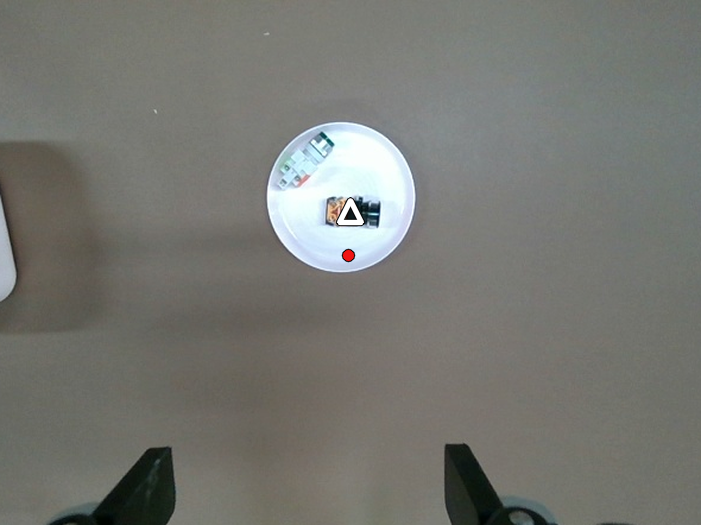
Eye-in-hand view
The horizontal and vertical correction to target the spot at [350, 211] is 3 cm to the right and 10 cm up.
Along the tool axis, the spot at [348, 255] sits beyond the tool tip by 45 cm.
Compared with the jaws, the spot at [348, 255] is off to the right.
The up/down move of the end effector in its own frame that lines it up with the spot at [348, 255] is 5 cm up.
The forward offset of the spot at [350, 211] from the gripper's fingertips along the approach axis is 41 cm.
